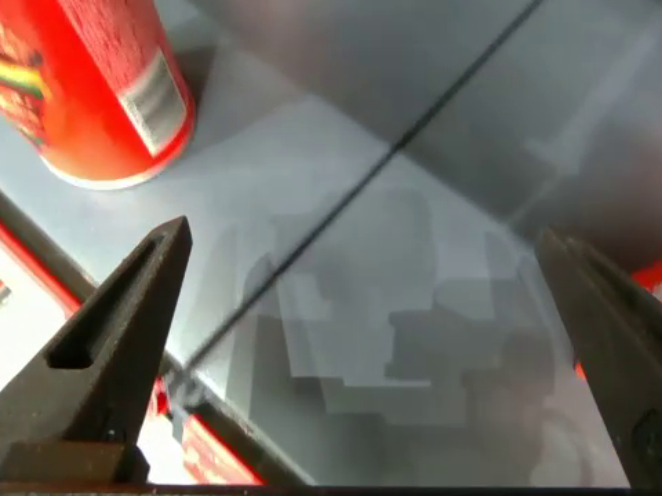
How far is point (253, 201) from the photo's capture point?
0.646 ft

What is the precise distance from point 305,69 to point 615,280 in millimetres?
181

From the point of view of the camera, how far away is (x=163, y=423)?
6.58 inches

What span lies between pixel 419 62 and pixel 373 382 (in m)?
0.17

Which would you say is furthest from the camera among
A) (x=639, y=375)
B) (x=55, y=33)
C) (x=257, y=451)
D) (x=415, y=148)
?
(x=415, y=148)

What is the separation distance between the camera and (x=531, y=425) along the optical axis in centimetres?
16.9

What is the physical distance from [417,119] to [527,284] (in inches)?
3.72

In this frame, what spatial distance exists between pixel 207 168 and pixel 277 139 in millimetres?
35

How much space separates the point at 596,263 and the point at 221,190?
0.487 ft

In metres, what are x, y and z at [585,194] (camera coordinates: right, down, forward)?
(0.120, -0.025, 0.211)

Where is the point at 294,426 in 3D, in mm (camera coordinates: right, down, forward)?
(-14, 65, 164)

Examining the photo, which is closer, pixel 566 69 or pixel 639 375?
pixel 639 375

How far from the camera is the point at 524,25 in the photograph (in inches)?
9.94

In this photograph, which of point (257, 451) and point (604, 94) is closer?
point (257, 451)

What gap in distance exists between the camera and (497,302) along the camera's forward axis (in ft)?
0.61

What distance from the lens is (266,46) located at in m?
0.23

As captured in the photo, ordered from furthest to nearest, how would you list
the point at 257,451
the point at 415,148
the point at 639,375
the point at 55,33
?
the point at 415,148
the point at 257,451
the point at 55,33
the point at 639,375

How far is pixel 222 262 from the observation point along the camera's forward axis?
18.5 centimetres

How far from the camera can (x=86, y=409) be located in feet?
0.23

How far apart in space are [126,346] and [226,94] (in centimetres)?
16.5

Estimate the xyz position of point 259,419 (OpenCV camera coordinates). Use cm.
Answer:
(-2.6, 6.3, 16.4)

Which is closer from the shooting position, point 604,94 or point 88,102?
point 88,102

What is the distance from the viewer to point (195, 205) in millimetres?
194
